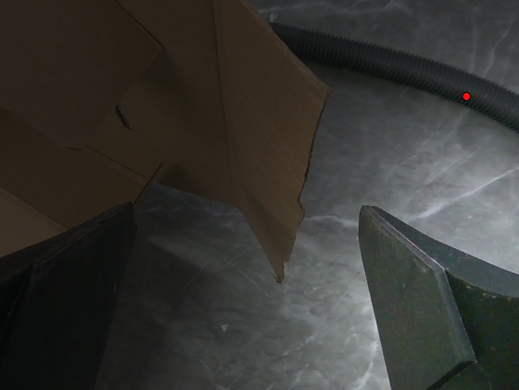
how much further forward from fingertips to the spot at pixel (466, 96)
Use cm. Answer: Approx. 15.8 centimetres.
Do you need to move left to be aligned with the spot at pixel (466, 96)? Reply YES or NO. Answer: NO.
